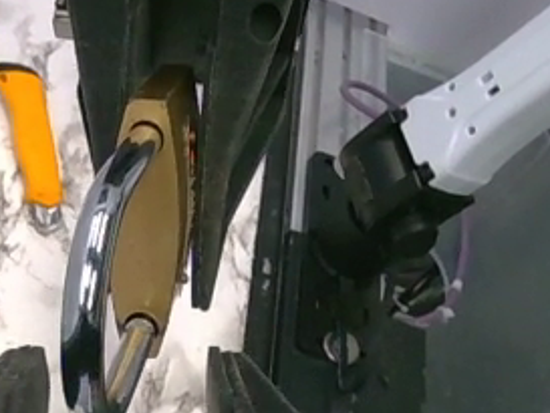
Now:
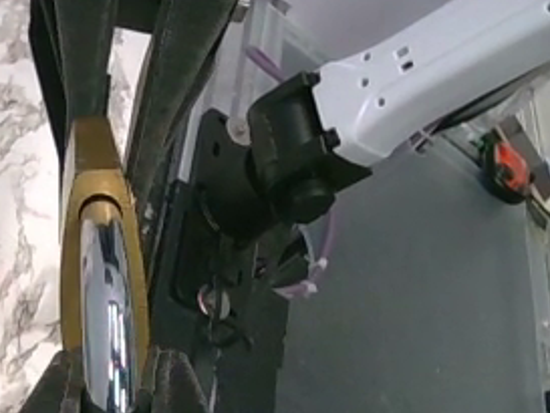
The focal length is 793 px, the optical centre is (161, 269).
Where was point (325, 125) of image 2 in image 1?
[417, 160]
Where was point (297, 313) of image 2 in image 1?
[435, 342]
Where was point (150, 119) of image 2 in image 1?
moved
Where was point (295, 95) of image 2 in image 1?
[384, 133]
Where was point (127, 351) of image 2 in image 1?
moved
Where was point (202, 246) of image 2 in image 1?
[322, 293]
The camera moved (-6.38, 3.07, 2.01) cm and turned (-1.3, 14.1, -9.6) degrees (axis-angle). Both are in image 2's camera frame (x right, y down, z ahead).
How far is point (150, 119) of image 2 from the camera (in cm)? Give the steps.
Same point in image 1: it moved, so can't triangulate
Depth ≈ 20.7 cm
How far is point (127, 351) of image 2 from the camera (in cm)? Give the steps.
Same point in image 1: it moved, so can't triangulate
Depth ≈ 12.6 cm
